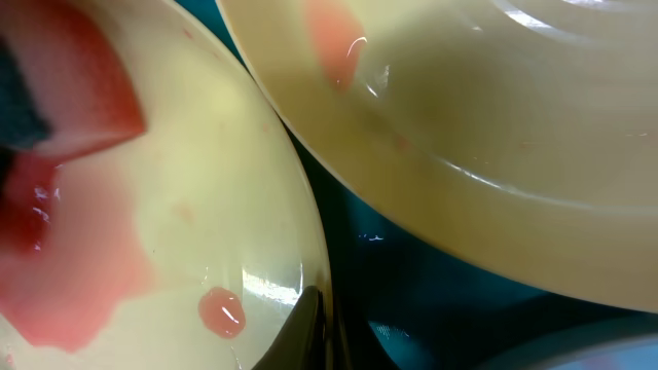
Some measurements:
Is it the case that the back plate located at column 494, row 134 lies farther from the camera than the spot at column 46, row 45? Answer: no
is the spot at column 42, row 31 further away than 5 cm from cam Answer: yes
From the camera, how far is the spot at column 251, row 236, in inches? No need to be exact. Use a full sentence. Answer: The spot at column 251, row 236 sits 4 in from the camera.
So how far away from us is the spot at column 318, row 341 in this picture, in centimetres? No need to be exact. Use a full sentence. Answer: The distance from the camera to the spot at column 318, row 341 is 7 cm.
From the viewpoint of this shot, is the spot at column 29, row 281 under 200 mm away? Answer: yes
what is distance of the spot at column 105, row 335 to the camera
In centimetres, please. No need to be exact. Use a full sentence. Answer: The spot at column 105, row 335 is at a depth of 12 cm.
